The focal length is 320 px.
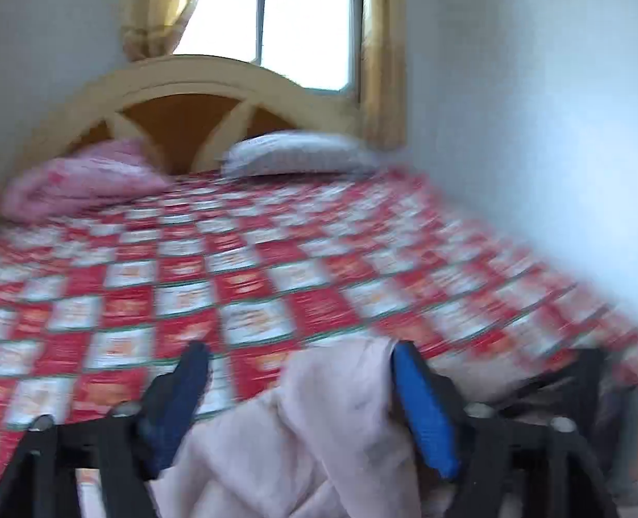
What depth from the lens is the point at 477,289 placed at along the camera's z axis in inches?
18.73

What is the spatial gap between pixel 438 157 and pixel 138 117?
1572mm

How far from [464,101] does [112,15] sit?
1747mm

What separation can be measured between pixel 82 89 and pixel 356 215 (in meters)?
1.120

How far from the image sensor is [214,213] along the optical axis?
712 mm

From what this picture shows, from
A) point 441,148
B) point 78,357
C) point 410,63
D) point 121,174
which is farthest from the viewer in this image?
point 441,148

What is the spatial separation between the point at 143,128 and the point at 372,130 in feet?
3.126

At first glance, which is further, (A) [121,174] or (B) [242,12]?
(B) [242,12]

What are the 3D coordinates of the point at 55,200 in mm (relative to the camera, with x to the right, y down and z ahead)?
(-709, -162, 635)

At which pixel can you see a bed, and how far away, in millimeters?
(244, 276), 459 millimeters

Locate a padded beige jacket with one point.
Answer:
(277, 464)

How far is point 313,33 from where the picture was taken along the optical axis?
3.948 ft

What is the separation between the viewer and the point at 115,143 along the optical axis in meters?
0.888

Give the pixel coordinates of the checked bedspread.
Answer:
(172, 298)

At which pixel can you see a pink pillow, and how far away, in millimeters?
(84,184), 668 millimeters

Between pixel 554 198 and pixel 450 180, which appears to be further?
pixel 450 180

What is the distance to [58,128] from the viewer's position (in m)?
0.844

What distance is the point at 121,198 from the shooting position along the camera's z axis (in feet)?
2.421

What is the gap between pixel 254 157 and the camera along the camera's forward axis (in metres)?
0.940

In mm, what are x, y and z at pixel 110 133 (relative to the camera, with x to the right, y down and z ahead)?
(-781, -480, 954)

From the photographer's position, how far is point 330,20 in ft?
3.934
